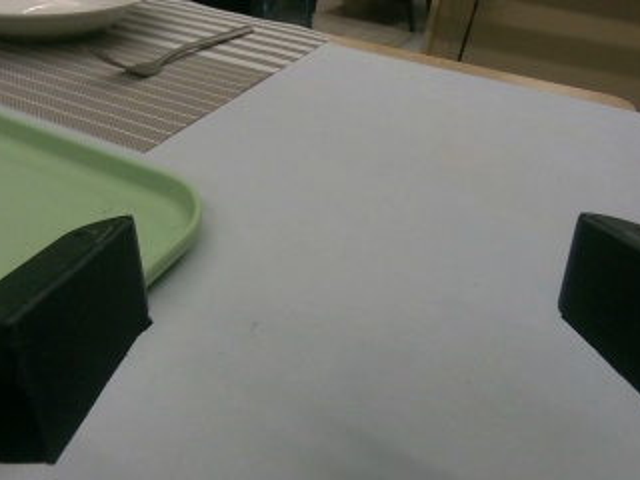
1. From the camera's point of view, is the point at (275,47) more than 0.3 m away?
Yes.
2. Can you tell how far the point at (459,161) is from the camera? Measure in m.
0.268 m.
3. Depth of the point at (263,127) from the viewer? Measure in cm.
28.3 cm.
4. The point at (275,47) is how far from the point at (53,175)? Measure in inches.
10.1 in.
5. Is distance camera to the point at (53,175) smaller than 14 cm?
No.
